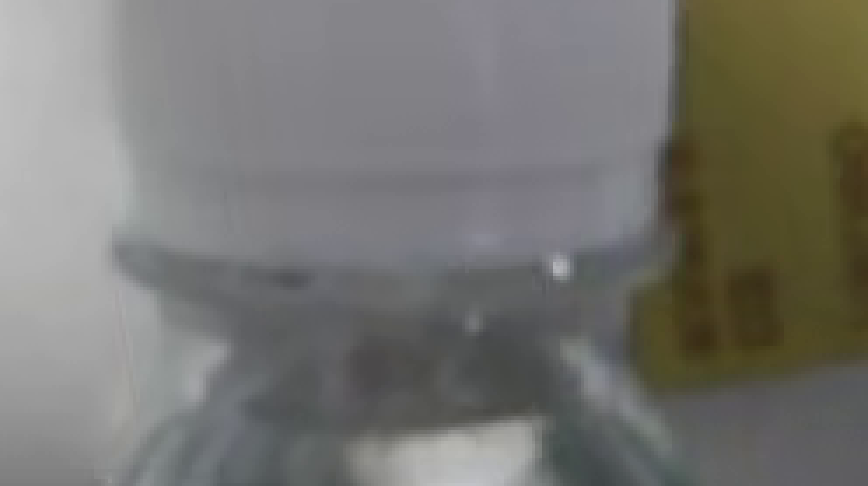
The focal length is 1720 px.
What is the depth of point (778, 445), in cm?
13.5
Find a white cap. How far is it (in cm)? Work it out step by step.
Pixel: (348, 89)
Opposite edges: (123, 90), (669, 96)
Size in pixels = sqrt((669 - 123)^2 + (96 - 90)^2) = 546 px
Real size ≈ 3.9 cm
Depth = focal length * real size / size in pixels = 1720 * 3.9 / 546 = 12.3 cm
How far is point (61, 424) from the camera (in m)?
0.132
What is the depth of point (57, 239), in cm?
12.8
